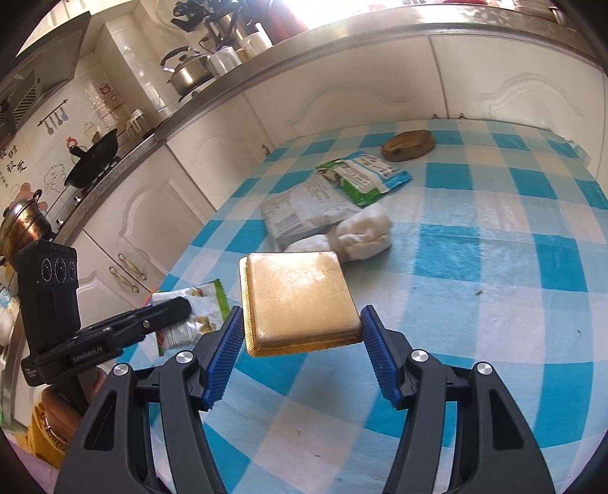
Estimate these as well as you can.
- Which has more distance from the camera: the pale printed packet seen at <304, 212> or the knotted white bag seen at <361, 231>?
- The pale printed packet.
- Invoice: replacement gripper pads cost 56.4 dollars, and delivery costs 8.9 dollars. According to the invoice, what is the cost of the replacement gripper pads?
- The replacement gripper pads cost 56.4 dollars.
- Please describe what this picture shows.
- A gripper with blue-tipped fingers holds a flat golden square object above a table with a checked covering, on which several packets and other items lie, in a kitchen with white cabinets.
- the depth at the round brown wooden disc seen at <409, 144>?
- 26.3 centimeters.
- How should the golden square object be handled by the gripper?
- It should be held steadily by its opposite sides with gentle, even pressure.
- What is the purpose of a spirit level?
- A spirit level is used to check whether a surface is perfectly horizontal or vertical.
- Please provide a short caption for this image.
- Gripper at a kitchen table
